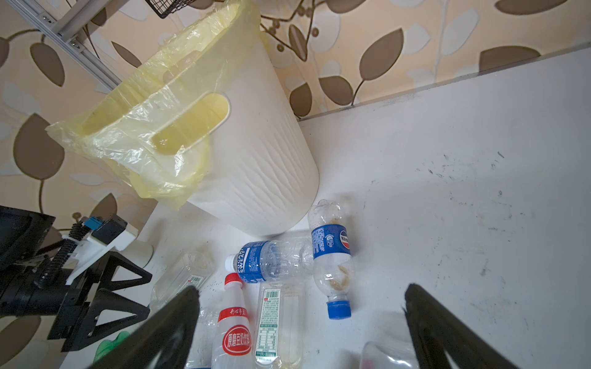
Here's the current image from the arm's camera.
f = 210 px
- Less than 50 cm between the lens and the blue-capped bottle seen at column 331, row 255? Yes or no?
- yes
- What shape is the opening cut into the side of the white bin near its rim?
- It is a long oval with rounded ends.
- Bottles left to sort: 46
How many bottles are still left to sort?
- There are 46 bottles left to sort.
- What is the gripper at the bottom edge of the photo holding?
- nothing
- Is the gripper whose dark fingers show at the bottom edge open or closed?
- The gripper is open.
